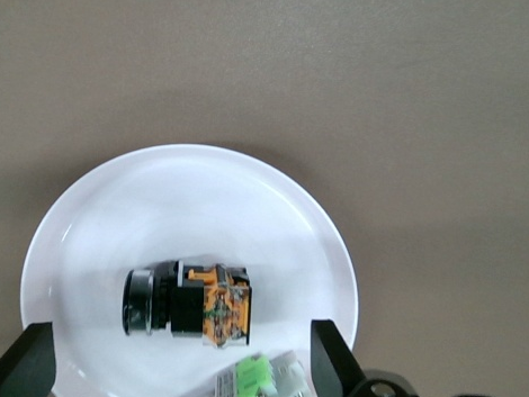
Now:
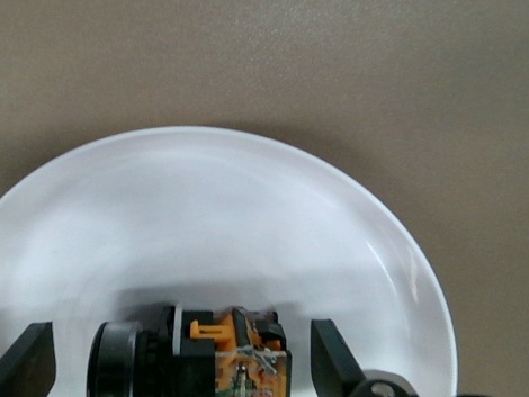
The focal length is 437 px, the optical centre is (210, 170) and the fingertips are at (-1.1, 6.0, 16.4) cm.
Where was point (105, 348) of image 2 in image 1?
[134, 284]
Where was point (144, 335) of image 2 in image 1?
[158, 277]
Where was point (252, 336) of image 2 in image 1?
[228, 279]
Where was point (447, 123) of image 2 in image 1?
[358, 146]
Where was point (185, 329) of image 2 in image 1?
[185, 274]
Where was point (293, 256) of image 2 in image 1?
[257, 231]
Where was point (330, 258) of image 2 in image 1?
[281, 233]
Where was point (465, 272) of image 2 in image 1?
[369, 244]
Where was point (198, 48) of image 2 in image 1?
[199, 93]
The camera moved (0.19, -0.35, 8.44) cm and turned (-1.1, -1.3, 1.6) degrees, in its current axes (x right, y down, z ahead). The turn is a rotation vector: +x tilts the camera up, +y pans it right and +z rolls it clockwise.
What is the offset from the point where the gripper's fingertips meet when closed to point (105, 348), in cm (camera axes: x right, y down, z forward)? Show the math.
In image 1: (134, 284)
Lens distortion: small
Corrected for the turn = (134, 284) rotated by (1.1, 1.3, -1.6) degrees = (148, 277)
Parallax in y = 277 - 348 = -71 px
Pixels from centre = 277 - 170 = 107 px
Depth = (focal length * move down - pixels from centre * move ahead) / parallax = (437 * (-0.35) - 107 * 8.44) / (-71) = (-152.95 - 903.08) / (-71) = -1056.03 / (-71) = 14.9 cm
Right of the camera = (x - centre x) * depth / focal length = (105 - 210) * 14.9 / 437 = -3.6 cm
Down from the camera = (y - centre y) * depth / focal length = (348 - 170) * 14.9 / 437 = 6.1 cm
From the fingertips = (right, down, depth) - fingertips = (-3.6, 6.1, 14.9) - (-1.1, 6.0, 16.4) = (-2.5, 0.1, -1.5) cm
Between the fingers? maybe
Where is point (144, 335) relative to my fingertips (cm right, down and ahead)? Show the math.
In image 1: (158, 277)
Lens distortion: small
Corrected for the turn = (158, 277) rotated by (1.1, 1.3, -1.6) degrees = (171, 269)
Parallax in y = 269 - 335 = -66 px
Pixels from centre = 269 - 170 = 99 px
Depth = (focal length * move down - pixels from centre * move ahead) / parallax = (437 * (-0.35) - 99 * 8.44) / (-66) = (-152.95 - 835.56) / (-66) = -988.51 / (-66) = 15.0 cm
Right of the camera = (x - centre x) * depth / focal length = (144 - 210) * 15.0 / 437 = -2.3 cm
Down from the camera = (y - centre y) * depth / focal length = (335 - 170) * 15.0 / 437 = 5.7 cm
From the fingertips = (right, down, depth) - fingertips = (-2.3, 5.7, 15.0) - (-1.1, 6.0, 16.4) = (-1.2, -0.3, -1.4) cm
Between the fingers? yes
